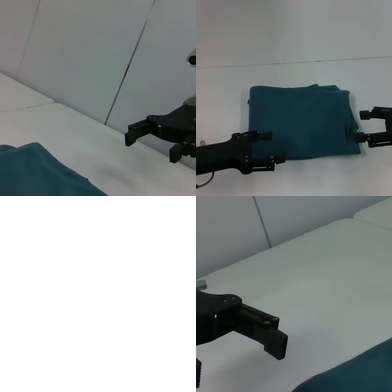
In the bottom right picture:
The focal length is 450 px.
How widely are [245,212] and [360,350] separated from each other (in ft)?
1.64

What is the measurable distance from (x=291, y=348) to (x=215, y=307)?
18.5 centimetres

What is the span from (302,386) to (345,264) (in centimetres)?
31.3

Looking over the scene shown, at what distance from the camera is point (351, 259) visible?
0.75 meters

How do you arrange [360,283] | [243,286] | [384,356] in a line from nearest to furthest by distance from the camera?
1. [384,356]
2. [360,283]
3. [243,286]

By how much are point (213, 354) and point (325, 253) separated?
294mm

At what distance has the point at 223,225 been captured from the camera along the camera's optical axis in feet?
3.02

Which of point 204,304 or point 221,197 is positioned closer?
point 204,304

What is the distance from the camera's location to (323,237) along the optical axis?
88.7 centimetres

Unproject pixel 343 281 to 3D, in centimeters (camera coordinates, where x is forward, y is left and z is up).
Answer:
(68.9, -7.5, 1.9)

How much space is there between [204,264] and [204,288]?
107 mm

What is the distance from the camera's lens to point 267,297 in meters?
0.72

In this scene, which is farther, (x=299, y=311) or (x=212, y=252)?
(x=212, y=252)

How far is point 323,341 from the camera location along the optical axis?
1.836 feet

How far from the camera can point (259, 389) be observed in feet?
1.69

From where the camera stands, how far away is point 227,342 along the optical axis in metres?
0.64

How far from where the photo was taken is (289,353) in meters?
0.56

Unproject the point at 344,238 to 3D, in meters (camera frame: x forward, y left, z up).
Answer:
(0.847, -0.095, 0.104)

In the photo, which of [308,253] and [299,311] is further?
[308,253]

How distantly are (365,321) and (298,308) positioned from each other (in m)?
0.12

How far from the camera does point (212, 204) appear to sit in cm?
89.5

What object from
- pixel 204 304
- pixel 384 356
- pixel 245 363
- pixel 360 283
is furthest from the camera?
pixel 360 283

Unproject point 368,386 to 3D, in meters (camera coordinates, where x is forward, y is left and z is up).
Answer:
(0.442, -0.072, -0.089)
